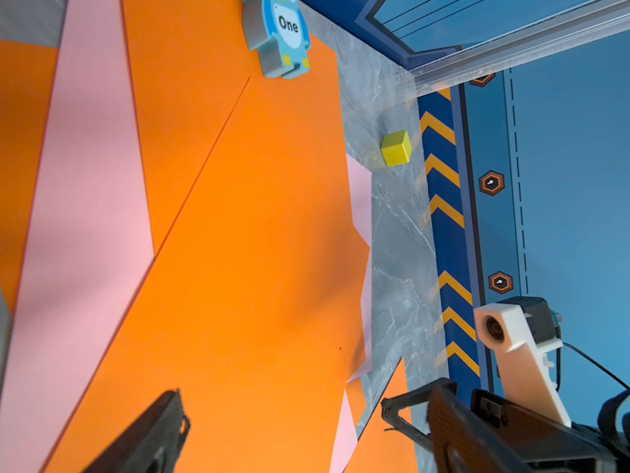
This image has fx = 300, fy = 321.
1. If I widen the canvas only on the side where the small yellow cube at (395, 146) lies relative to the gripper, do I extend the right or left edge?
A: right
B: left
A
2. Reading the image from left to right, which do you come to first, the blue owl toy at (274, 22) or the small yellow cube at (395, 146)?
A: the blue owl toy
B: the small yellow cube
A
3. In which direction, left or right, would the pink paper at (90, 248) travel across the frame if it were brought toward the middle?
A: left
B: right
B
4. Is it true that the pink paper at (90, 248) is anywhere but the right half of the image?
A: no
B: yes
B
